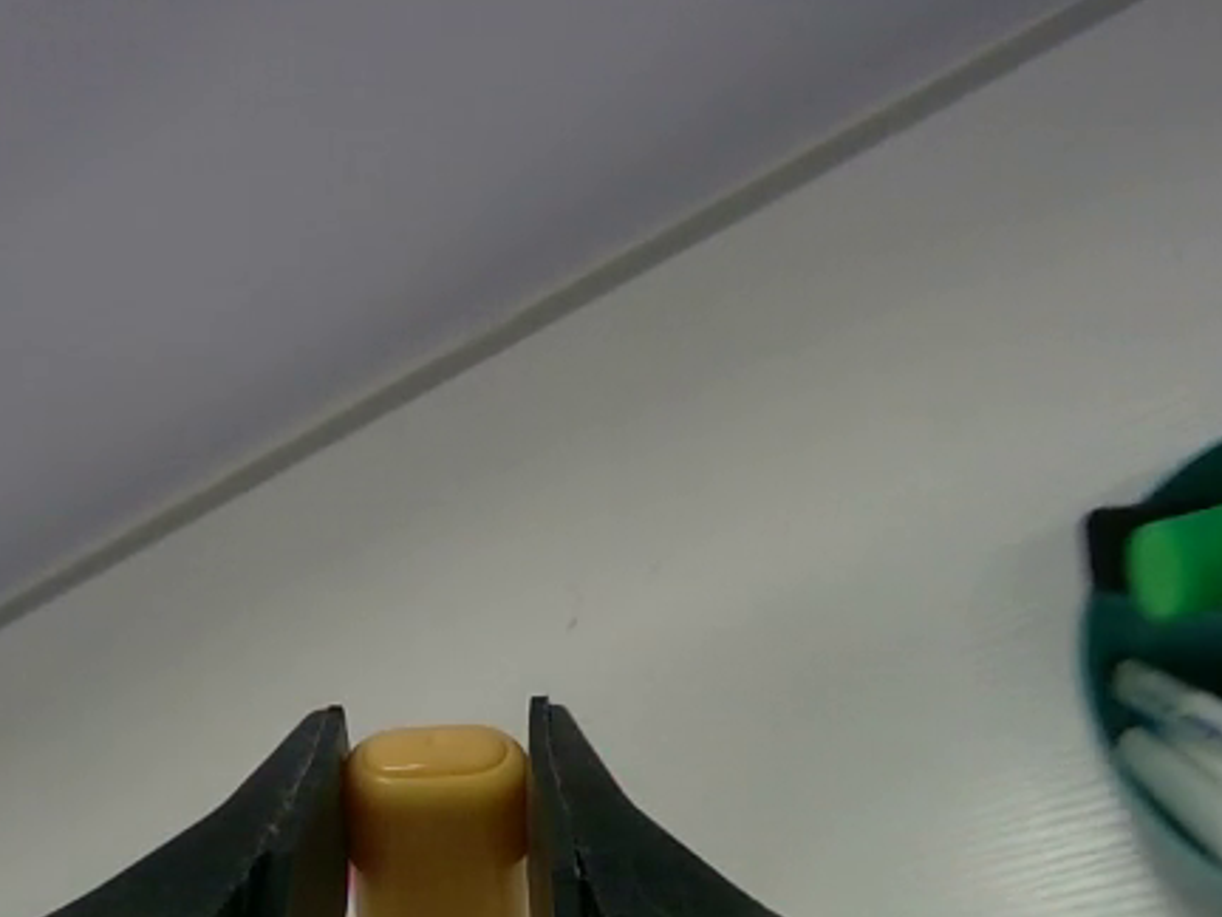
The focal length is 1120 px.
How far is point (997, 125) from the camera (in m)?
0.52
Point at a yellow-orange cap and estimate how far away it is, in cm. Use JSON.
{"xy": [434, 796], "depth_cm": 13.4}
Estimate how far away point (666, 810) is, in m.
0.46
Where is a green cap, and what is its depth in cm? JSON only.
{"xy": [1195, 561], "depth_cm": 28.8}
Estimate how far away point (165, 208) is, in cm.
58.6
